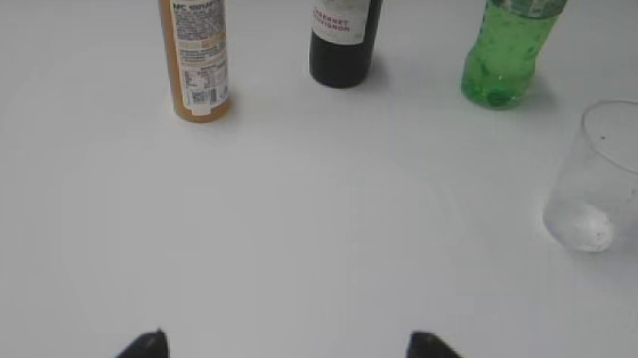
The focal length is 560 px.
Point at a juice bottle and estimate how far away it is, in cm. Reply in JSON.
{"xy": [194, 42], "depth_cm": 44.3}
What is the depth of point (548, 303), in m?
0.397
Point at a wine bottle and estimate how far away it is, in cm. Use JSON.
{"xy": [344, 26], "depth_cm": 48.9}
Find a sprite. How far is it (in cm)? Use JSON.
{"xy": [507, 37], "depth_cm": 47.2}
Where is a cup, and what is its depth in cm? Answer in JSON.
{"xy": [595, 178], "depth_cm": 38.0}
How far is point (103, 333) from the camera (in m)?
0.373
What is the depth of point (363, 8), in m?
0.477
